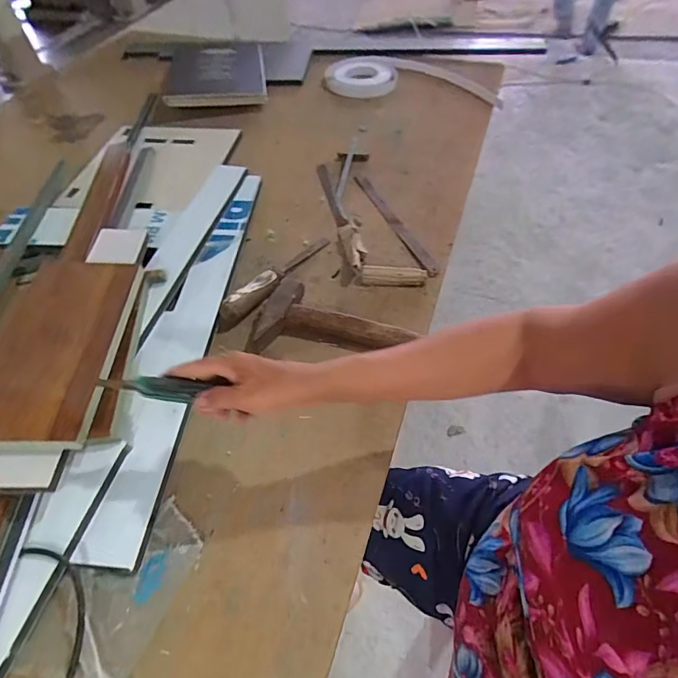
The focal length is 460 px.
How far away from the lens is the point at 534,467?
110.3cm

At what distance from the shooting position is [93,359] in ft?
1.71

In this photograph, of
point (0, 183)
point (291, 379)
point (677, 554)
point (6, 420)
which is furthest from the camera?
point (0, 183)

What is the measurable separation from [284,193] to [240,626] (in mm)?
667

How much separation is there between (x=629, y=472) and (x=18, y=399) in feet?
1.77

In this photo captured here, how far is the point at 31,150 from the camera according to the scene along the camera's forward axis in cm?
92.7

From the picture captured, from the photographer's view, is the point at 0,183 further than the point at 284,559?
Yes

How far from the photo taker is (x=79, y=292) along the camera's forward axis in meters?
0.57

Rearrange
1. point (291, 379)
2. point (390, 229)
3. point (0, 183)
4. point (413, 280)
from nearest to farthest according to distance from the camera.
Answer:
point (291, 379) → point (413, 280) → point (390, 229) → point (0, 183)

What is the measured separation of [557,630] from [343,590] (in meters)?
0.25

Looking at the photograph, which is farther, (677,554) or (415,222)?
(415,222)

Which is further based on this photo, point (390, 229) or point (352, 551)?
point (390, 229)

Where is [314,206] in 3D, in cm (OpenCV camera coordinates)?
(-4.5, -24.3, 83.3)

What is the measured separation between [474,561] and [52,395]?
1.502 feet

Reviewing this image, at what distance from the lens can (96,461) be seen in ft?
1.67

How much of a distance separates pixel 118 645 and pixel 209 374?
10.58 inches

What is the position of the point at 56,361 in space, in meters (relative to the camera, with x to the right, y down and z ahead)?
(-0.316, 0.025, 0.510)

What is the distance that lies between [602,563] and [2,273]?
87.0cm

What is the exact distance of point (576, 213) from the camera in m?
1.58

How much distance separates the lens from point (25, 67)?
1.10 meters

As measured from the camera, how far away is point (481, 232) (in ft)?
4.93

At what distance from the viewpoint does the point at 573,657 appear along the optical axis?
0.25 meters

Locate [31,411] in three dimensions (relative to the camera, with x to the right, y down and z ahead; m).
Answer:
(-0.314, 0.074, 0.466)
